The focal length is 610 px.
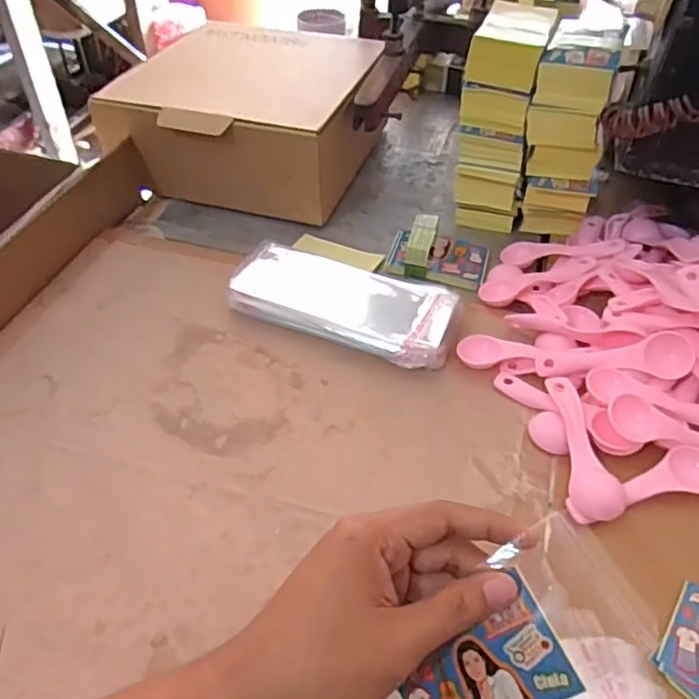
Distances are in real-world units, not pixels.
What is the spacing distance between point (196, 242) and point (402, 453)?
1.058ft

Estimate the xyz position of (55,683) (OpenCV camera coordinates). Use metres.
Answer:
(-0.165, 0.188, 0.341)

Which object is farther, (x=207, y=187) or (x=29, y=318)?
(x=207, y=187)

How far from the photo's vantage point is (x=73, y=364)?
1.636 feet

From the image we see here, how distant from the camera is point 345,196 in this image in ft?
2.28

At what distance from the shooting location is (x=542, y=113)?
549 mm

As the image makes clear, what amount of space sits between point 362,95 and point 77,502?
46.1cm

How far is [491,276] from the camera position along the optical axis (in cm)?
58.3

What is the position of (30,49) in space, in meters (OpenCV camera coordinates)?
(-1.096, -1.031, 2.083)

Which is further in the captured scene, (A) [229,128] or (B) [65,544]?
(A) [229,128]

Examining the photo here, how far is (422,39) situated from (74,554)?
2.252ft

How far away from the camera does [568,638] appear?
0.35 metres

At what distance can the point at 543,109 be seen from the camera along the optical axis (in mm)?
546

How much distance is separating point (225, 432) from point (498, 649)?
0.803ft

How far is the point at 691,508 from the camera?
416 millimetres

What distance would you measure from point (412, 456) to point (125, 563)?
20.6 cm

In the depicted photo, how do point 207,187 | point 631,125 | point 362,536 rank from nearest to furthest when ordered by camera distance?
point 362,536
point 631,125
point 207,187

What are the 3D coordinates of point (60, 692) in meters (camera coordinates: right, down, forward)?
(-0.161, 0.191, 0.337)

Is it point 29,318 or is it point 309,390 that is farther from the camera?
point 29,318

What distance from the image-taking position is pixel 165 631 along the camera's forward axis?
355mm

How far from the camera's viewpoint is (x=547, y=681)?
282 mm

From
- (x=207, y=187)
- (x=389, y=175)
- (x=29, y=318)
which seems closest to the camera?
(x=29, y=318)

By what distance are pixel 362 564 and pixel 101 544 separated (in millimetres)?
207
